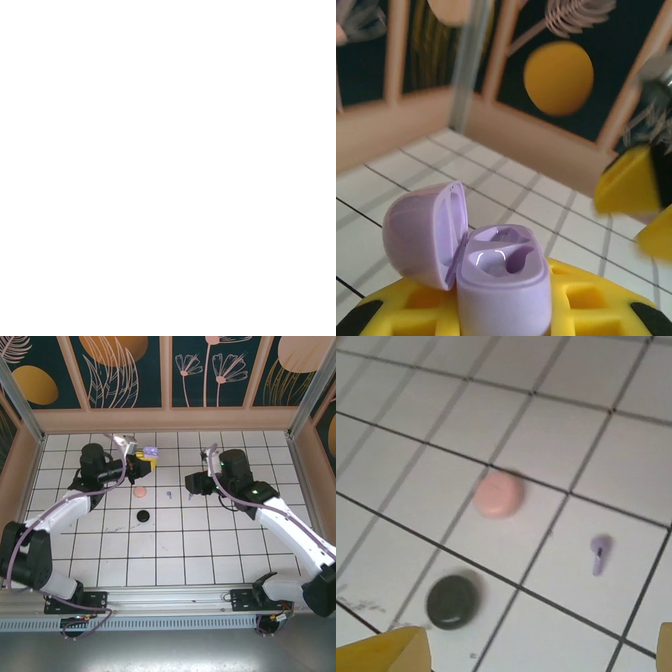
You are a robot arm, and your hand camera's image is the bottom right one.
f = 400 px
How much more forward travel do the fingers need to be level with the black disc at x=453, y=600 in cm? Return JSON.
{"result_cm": 21.1}
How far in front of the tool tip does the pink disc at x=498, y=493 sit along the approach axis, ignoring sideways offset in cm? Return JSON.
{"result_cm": 28.3}
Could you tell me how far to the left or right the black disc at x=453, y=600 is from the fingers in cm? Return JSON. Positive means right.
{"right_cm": -7.5}
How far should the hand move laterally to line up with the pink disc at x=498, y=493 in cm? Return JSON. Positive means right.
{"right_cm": -3.7}
